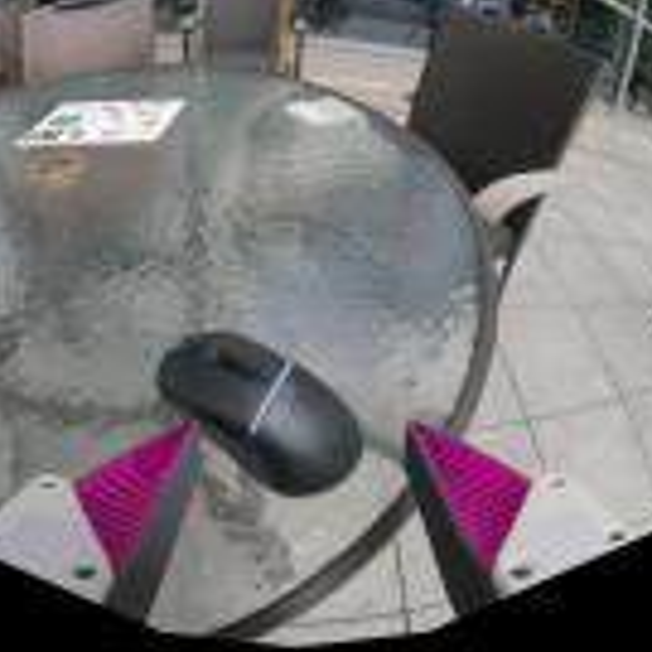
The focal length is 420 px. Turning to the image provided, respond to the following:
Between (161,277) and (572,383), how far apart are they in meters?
1.40

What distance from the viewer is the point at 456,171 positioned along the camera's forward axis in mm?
1086

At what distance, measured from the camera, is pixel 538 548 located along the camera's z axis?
7.6 cm

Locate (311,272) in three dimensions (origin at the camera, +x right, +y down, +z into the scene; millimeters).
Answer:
(-11, -39, 315)

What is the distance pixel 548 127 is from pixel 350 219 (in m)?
0.82

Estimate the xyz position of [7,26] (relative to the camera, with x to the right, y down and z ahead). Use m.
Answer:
(-2.172, -1.952, 1.658)

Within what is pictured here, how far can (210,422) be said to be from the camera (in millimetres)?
197

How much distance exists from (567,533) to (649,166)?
4.56 metres

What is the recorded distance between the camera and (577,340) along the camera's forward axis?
1.41 metres

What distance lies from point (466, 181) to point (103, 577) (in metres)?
1.19

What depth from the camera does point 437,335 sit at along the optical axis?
28.9cm

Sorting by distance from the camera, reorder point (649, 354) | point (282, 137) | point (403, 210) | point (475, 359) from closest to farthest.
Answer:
point (475, 359) < point (403, 210) < point (282, 137) < point (649, 354)

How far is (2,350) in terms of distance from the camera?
8.72 inches

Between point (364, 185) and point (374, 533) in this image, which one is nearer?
point (374, 533)

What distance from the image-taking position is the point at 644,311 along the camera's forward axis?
1573mm

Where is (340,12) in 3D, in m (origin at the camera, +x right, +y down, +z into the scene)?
(0.144, -2.184, 2.378)

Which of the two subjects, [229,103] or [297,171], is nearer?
[297,171]

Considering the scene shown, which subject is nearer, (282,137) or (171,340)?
(171,340)

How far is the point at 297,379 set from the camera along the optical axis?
0.683 ft

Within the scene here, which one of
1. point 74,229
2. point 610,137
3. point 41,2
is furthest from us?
point 610,137

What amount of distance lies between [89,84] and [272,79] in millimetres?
340

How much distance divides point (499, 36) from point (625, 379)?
126.7cm

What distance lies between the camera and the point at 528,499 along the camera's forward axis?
0.10 metres
